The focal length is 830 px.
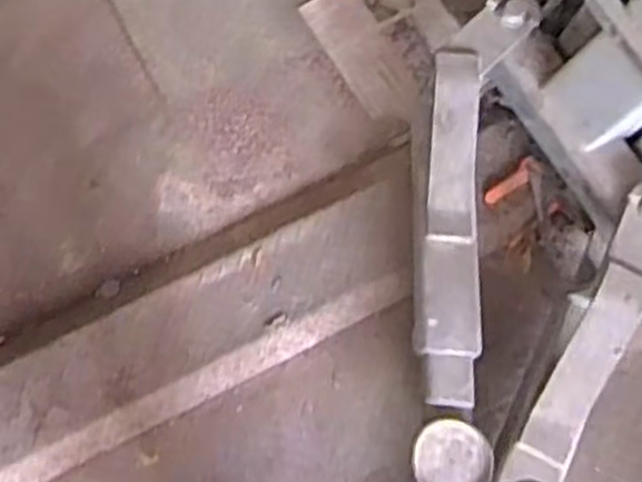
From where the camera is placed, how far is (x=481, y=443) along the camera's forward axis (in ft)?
4.723

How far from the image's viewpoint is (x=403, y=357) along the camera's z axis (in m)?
1.571

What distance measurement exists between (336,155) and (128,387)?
23.40 inches

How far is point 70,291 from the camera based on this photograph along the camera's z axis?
1555mm

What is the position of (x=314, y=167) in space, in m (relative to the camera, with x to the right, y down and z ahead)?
(-0.015, -0.147, 1.652)

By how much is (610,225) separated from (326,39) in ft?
2.126

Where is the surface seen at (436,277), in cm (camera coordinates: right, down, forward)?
(19.4, 5.8, 148.8)

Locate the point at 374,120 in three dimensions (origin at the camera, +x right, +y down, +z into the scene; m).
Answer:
(0.104, -0.241, 1.665)

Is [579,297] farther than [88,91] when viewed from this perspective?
No

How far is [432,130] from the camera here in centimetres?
147.5

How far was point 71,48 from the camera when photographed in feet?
5.516

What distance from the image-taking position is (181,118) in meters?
1.655

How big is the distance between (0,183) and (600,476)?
1218 millimetres

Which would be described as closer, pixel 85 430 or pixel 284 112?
pixel 85 430

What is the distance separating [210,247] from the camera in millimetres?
1593

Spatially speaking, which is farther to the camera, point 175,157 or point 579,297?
point 175,157

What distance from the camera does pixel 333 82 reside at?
1.692m

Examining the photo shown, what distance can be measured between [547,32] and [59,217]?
1000mm

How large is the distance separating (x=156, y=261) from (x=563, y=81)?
2.623 ft

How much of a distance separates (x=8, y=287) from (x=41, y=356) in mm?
158

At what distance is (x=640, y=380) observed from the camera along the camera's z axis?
1571 mm
